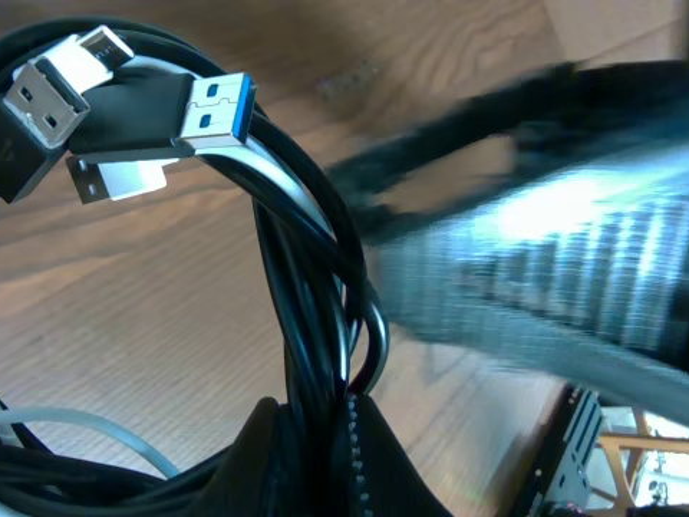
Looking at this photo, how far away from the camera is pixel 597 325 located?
3.55 inches

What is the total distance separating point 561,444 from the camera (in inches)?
20.14

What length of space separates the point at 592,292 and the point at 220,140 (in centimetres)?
7.4

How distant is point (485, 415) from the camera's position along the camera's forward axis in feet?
1.517

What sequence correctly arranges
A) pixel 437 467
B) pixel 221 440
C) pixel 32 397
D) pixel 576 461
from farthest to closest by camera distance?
1. pixel 576 461
2. pixel 437 467
3. pixel 221 440
4. pixel 32 397

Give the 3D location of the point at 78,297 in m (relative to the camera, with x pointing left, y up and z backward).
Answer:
(0.139, -0.021, -0.234)

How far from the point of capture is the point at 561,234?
0.082 meters

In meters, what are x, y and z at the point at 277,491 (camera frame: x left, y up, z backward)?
(0.010, -0.034, -0.066)

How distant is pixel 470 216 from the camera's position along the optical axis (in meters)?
0.078

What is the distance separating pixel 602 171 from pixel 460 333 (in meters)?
0.035

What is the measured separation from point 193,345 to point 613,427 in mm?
536

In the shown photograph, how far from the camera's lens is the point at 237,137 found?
85mm

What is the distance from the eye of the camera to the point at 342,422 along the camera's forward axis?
0.086 metres

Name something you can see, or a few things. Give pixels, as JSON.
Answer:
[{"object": "white cable", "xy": [55, 414]}, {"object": "black cable", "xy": [315, 331]}]

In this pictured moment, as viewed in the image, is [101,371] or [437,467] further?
[437,467]

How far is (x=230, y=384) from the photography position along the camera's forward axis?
0.285 m

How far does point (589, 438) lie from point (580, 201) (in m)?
0.571

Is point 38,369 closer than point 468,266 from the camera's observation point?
No
